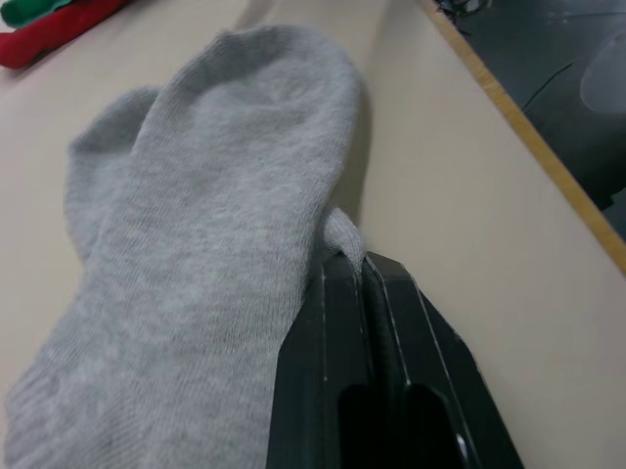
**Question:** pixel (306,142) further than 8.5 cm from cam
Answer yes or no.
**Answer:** yes

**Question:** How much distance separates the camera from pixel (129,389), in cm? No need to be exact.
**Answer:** The depth is 8 cm.

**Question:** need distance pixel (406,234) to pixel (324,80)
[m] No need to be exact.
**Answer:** Best guess: 0.07 m.

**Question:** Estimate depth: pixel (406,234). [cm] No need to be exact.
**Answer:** Roughly 11 cm from the viewpoint.

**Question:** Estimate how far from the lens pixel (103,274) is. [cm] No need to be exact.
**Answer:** I'd say 11 cm.

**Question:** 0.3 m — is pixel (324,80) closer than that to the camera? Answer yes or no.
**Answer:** yes

